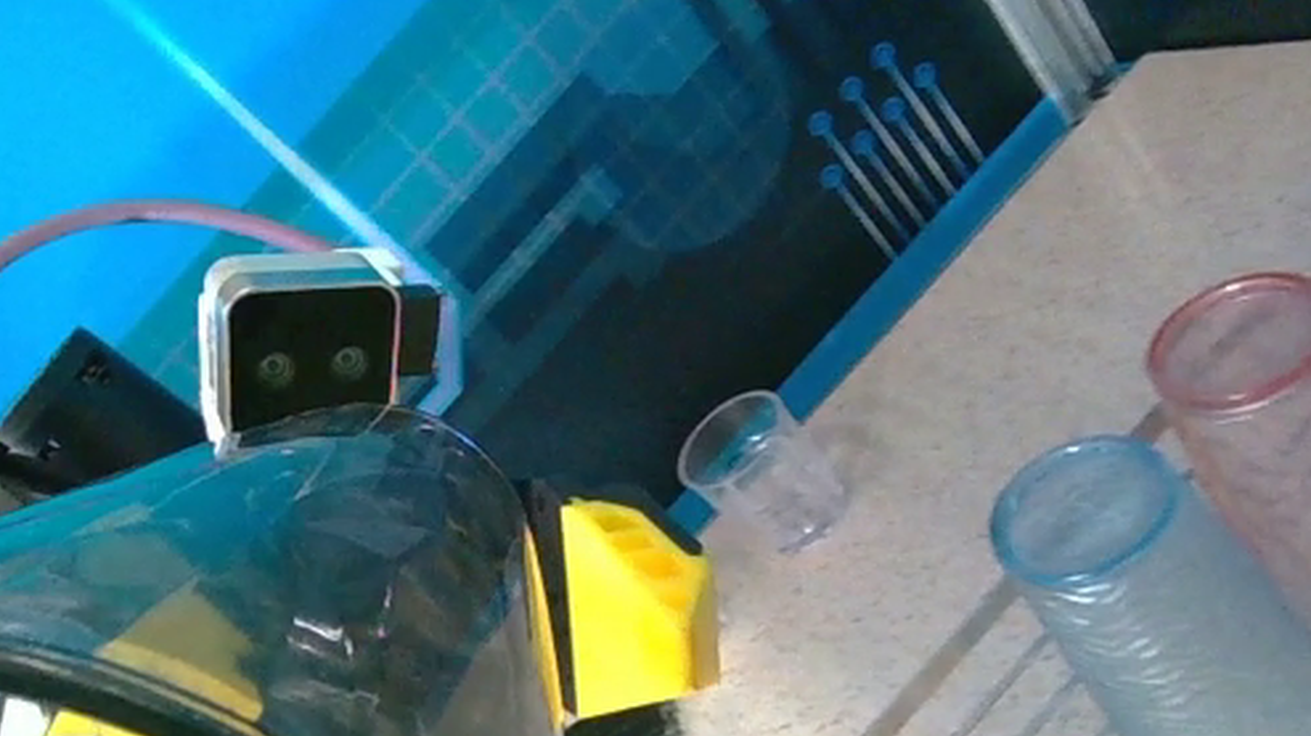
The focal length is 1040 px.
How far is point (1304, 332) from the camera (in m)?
0.344
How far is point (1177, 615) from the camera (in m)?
0.353
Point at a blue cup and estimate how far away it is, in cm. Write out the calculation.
Position in the image: (1158, 612)
Edge pixels: (1090, 689), (1247, 551)
Apparent size = sqrt((1247 - 1090)^2 + (689 - 551)^2) = 209 px
True size: about 7.3 cm
Depth = focal length * true size / apparent size = 1040 * 7.3 / 209 = 36.3 cm
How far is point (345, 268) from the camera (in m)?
0.250
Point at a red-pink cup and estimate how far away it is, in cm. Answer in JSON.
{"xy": [1277, 419], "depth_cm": 35.1}
